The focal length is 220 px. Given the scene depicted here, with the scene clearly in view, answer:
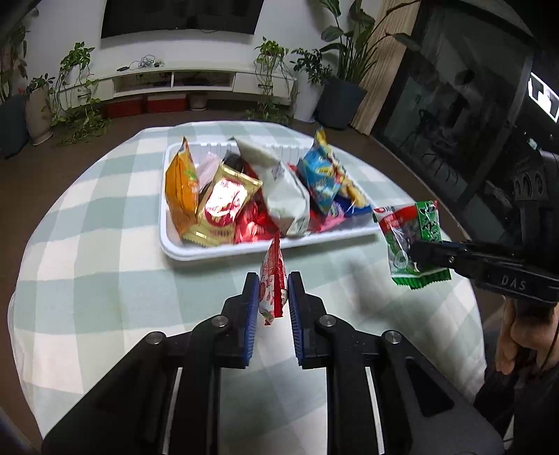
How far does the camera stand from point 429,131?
187.0cm

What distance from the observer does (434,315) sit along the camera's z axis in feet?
0.70

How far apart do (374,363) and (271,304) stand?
0.06 metres

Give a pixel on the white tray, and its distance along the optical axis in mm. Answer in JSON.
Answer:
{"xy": [217, 250], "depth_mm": 174}

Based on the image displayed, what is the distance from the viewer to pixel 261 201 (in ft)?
0.76

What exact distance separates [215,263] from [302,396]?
144 mm

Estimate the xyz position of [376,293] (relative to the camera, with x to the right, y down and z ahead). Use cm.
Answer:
(12.0, 8.0, 22.0)

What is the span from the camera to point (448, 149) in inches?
67.05

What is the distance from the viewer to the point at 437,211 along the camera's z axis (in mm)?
145

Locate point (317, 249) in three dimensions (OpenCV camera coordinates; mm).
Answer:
(51, 28, 241)

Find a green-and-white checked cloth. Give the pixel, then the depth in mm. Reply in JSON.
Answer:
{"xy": [105, 280], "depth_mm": 148}

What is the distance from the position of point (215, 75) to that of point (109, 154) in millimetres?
1703

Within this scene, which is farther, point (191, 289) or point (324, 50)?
point (324, 50)

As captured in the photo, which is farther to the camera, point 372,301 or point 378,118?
point 378,118

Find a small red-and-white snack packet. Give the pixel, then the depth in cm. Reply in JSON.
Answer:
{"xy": [273, 280], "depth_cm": 11.2}

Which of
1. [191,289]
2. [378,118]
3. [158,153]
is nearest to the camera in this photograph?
[191,289]

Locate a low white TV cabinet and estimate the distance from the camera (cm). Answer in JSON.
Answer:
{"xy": [175, 82], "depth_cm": 134.2}

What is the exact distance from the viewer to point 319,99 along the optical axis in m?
1.80

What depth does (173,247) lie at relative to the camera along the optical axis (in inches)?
6.40

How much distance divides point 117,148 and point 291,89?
174.5cm

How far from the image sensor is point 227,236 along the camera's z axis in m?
0.20

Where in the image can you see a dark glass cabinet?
(454, 105)
